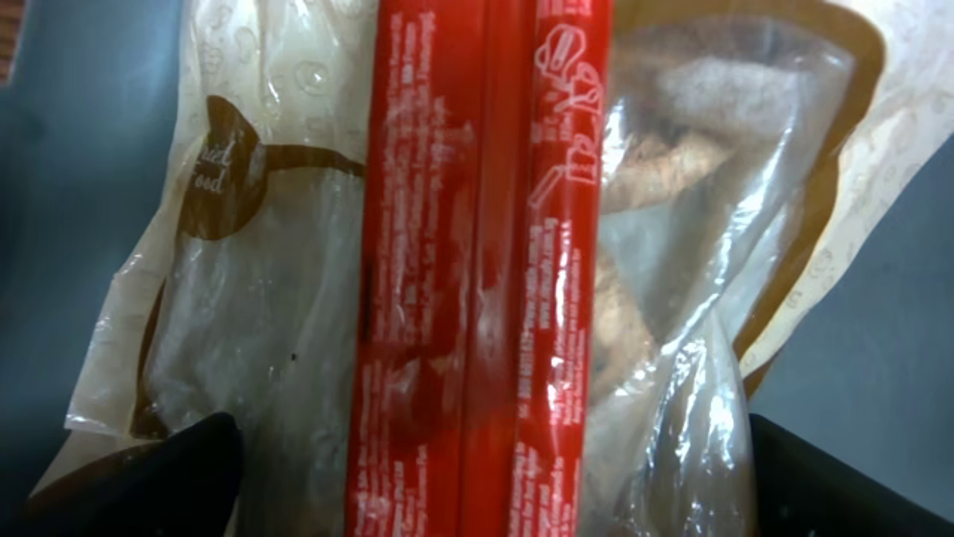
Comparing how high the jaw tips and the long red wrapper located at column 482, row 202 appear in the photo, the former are lower.
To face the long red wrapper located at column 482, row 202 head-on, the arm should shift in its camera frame up.
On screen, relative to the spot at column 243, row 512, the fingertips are higher.
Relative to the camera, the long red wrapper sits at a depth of 6 centimetres.
